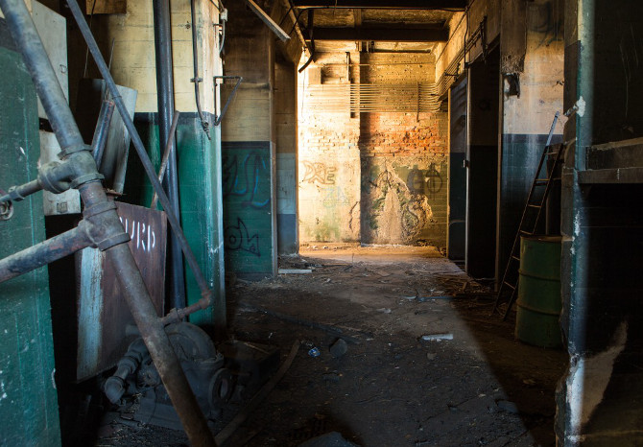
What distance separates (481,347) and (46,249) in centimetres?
398

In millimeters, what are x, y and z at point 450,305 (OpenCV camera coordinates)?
(1716, 1091, 5750)

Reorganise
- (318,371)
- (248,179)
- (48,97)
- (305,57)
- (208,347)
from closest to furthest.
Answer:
(48,97)
(208,347)
(318,371)
(248,179)
(305,57)

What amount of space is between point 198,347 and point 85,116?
6.16 ft

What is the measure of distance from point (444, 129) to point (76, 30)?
31.2 ft

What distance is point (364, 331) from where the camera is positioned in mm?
4668

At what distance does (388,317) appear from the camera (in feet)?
17.2

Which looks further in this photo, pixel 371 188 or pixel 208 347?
pixel 371 188

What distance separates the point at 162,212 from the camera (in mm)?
3514

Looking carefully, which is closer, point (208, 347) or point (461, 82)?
point (208, 347)

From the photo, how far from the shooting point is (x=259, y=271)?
24.2ft

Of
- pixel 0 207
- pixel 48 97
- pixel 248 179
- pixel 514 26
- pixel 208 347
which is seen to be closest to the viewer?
pixel 48 97

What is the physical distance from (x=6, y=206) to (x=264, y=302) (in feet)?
14.8

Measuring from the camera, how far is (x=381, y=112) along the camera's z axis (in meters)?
11.5

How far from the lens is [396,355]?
411 centimetres

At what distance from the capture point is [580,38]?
2049mm

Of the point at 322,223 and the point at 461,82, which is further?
the point at 322,223

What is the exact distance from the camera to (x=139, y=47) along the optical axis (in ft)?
13.7

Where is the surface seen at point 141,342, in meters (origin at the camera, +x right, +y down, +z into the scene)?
(-1.22, 0.81, 2.94)

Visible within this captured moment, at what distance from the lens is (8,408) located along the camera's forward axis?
1.64 meters

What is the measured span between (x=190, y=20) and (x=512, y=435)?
4339mm

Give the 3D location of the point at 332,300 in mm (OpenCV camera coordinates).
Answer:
(153, 1072, 6000)

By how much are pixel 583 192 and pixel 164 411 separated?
285 cm
